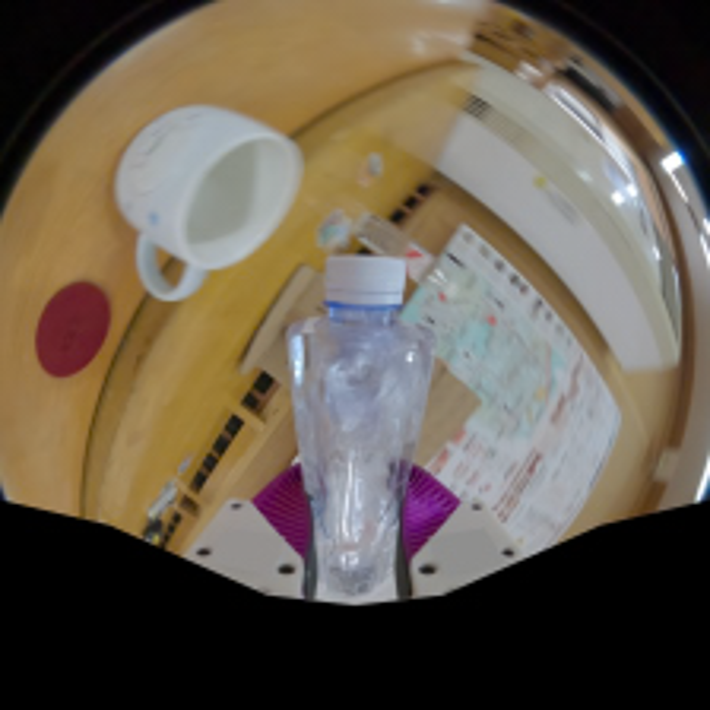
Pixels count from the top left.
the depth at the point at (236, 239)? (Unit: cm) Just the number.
14.7
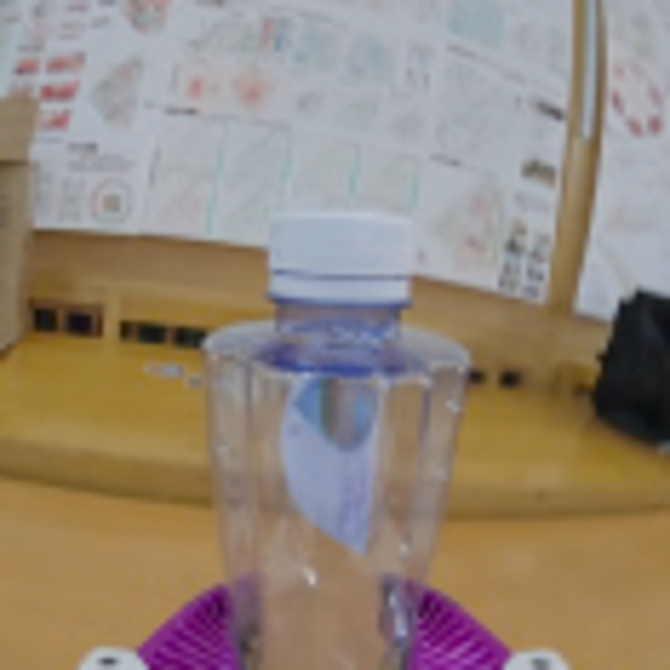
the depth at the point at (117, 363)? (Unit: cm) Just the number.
71.2
